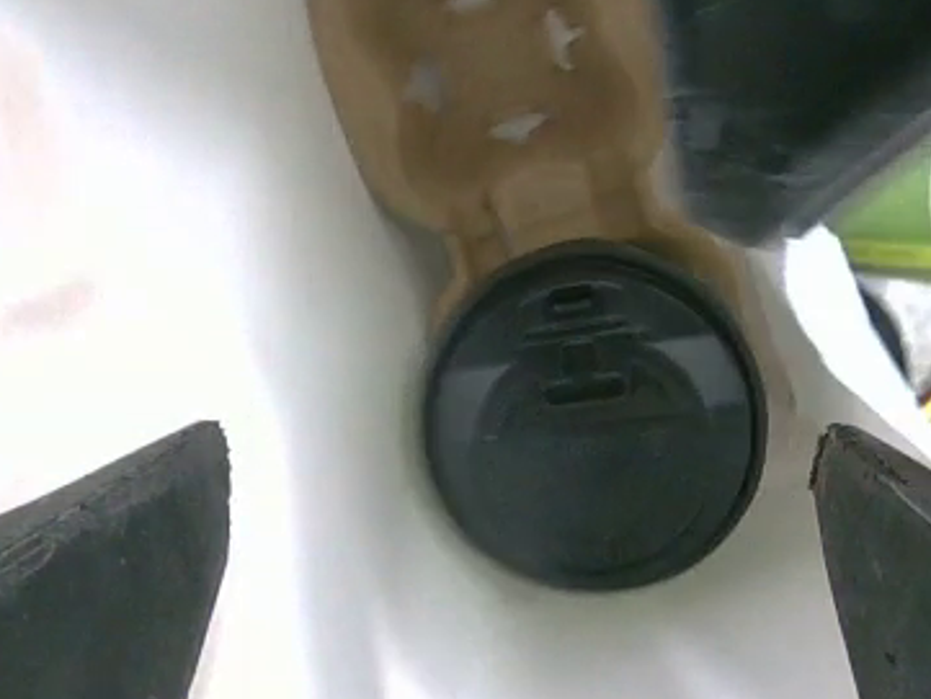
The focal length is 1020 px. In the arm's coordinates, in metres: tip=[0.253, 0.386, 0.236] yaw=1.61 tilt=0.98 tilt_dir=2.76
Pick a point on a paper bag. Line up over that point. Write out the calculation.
Paper bag: pixel (230, 99)
Going straight down, the gripper lands at: (203, 369)
Gap right in the image ≈ 0.009 m
Gap up in the image ≈ 0.092 m
Image right, in the arm's axes = (cos(yaw), sin(yaw)) = (cos(1.61), sin(1.61)) = (-0.039, 0.999)
Image up, in the arm's axes = (-sin(yaw), cos(yaw)) = (-0.999, -0.039)
Move = gap right * image right + gap up * image up = 0.009 * (-0.039, 0.999) + 0.092 * (-0.999, -0.039) = (-0.092, 0.005) m
New position = tip + move = (0.253, 0.386) + (-0.092, 0.005) = (0.161, 0.391) m
Distance to move = sqrt((-0.092)^2 + 0.005^2) = 0.092 m
Lined up before moving (within 0.02 m)? 0.092 >= 0.02, so no
